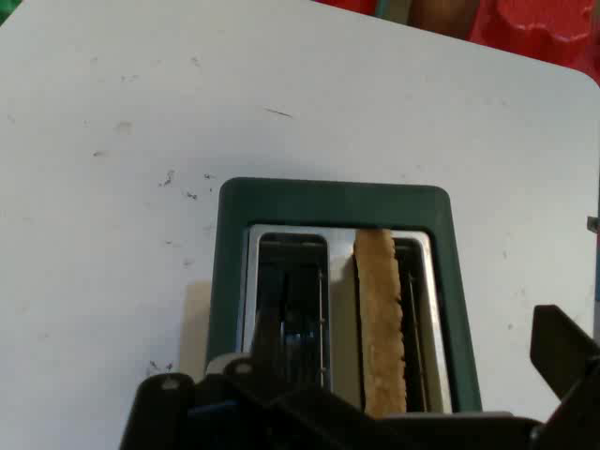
The distance of the surface at column 144, row 314 from the surface at column 467, row 405 is about 263 mm.
The depth offset of the surface at column 144, row 314 relative to the surface at column 282, row 211 is 134 mm.
The distance separating the surface at column 461, row 200 and the surface at column 282, row 211 is roughly 262 mm.
From the surface at column 310, row 47 to the surface at column 25, row 270 it is 349 mm.
The photo places the surface at column 25, row 270 at a depth of 443 mm.
Seen from the camera, the surface at column 467, row 405 lies at a depth of 253 mm.
The camera's distance to the surface at column 310, row 47 is greater than its distance to the surface at column 236, row 324 by 326 mm.
